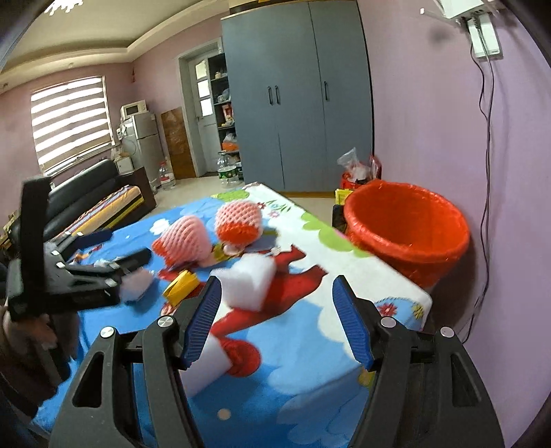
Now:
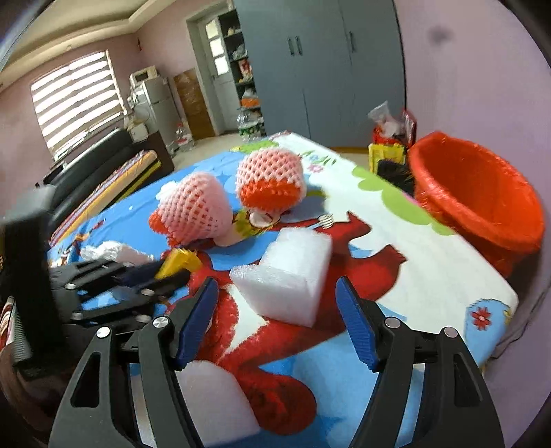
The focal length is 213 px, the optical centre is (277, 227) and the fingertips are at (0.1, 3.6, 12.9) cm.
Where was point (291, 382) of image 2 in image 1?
[245, 344]
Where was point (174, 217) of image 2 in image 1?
[172, 244]
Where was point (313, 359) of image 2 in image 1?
[259, 331]
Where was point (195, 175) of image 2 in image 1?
[187, 216]
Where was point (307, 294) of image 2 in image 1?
[258, 294]
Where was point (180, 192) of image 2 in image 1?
[178, 227]
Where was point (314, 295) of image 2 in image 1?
[262, 294]
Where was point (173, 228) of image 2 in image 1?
[170, 252]
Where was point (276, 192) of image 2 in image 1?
[241, 231]
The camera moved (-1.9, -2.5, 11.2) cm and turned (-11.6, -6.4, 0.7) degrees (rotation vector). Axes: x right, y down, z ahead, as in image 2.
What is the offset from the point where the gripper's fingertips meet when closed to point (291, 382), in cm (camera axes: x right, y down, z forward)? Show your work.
Same point in image 1: (245, 344)
Lens distortion: too large to triangulate
Depth ≈ 12.1 cm
Right of the camera ≈ 1.0 cm
Down from the camera ≈ 11.0 cm
Offset = (right, down, depth) - fingertips = (1.0, 11.0, 12.1) - (0.1, 3.6, 12.9) = (0.9, 7.4, -0.8) cm
Would closing now pinch that exact spot? no
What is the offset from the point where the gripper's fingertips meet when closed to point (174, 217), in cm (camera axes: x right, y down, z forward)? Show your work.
Same point in image 1: (172, 244)
Lens distortion: too large to triangulate
Depth ≈ 21.4 cm
Right of the camera ≈ -11.3 cm
Down from the camera ≈ -1.0 cm
Offset = (right, down, depth) - fingertips = (-11.3, -1.0, 21.4) - (0.1, 3.6, 12.9) = (-11.4, -4.6, 8.5) cm
Would closing now pinch that exact spot? no
